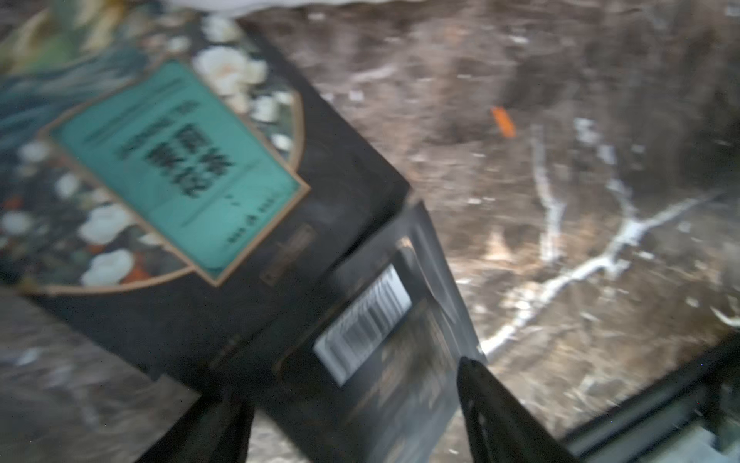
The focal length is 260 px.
Input: Should a rope on the jasmine bag near column 180, row 168 be pulled rightwards to centre it in the frame?
(a) yes
(b) no
Output: (a) yes
Input: Should the camera pan right to bring the jasmine bag near column 180, row 168 to the centre of the shot?
(a) yes
(b) no
Output: (b) no
